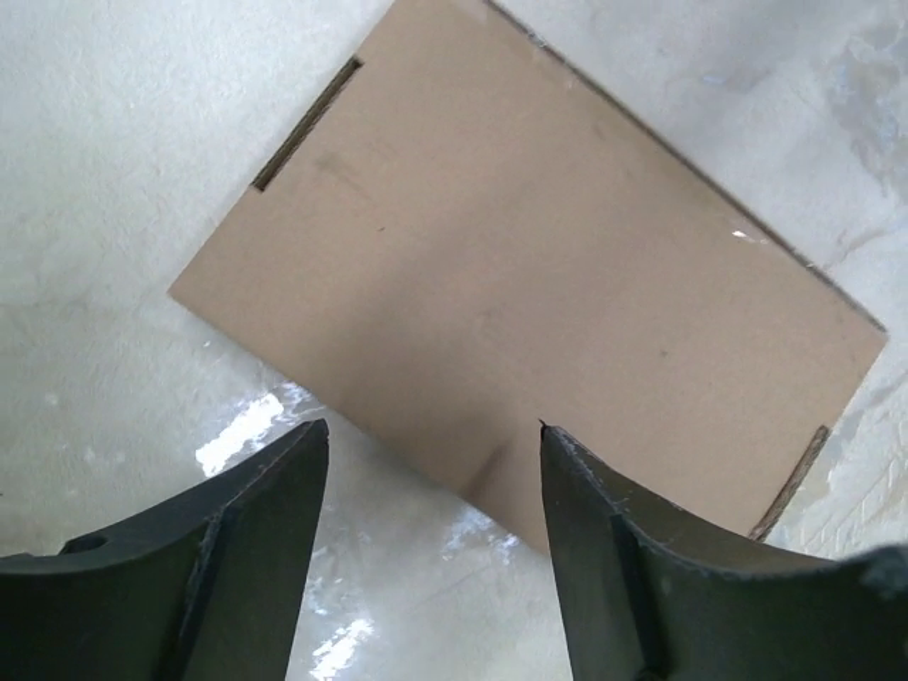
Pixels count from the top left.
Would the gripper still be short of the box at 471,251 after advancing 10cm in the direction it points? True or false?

false

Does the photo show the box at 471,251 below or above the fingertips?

above

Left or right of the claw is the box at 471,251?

right

